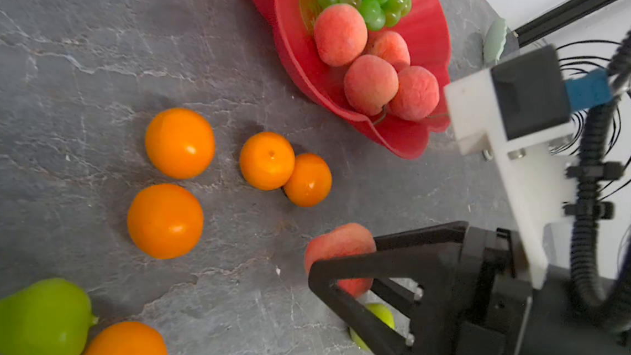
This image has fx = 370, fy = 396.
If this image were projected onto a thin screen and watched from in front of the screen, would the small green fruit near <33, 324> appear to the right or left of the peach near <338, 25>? Left.
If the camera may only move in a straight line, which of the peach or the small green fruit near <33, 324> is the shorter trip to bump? The small green fruit.
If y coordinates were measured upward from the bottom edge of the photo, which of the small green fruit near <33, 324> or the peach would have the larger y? The peach.
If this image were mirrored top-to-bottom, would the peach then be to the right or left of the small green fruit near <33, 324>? Right.
